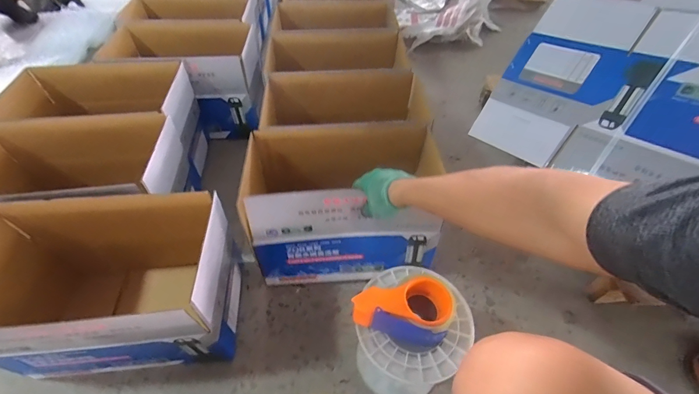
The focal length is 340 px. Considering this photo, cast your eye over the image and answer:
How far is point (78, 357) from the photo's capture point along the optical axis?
605mm

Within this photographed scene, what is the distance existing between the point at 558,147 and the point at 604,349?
444 mm

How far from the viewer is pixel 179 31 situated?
1.089m

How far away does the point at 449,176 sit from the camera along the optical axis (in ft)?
1.592

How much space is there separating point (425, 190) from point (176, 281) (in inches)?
23.83

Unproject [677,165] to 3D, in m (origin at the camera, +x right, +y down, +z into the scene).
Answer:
(0.602, -0.057, 0.632)

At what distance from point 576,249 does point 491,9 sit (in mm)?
1724

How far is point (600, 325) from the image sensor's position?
2.486 feet

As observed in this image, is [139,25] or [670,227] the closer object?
[670,227]

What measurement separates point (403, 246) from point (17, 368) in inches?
29.84

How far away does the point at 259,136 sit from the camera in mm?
768

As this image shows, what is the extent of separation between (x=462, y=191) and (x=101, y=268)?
0.787m

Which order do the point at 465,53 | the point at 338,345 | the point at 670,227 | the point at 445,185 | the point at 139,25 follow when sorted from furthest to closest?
the point at 465,53 → the point at 139,25 → the point at 338,345 → the point at 445,185 → the point at 670,227

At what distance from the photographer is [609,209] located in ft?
0.947

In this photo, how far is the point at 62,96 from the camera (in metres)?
0.945

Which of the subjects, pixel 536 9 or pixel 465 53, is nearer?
pixel 465 53

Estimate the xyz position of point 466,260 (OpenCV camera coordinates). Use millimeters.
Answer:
(305, 166, 894)

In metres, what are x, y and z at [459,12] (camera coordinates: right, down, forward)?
(0.484, -0.808, 1.510)

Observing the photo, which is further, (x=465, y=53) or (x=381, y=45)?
(x=465, y=53)

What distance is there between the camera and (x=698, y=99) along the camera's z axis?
628 mm

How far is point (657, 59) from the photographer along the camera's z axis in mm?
684

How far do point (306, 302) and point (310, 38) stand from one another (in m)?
0.748

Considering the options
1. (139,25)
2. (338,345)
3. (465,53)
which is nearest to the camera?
(338,345)
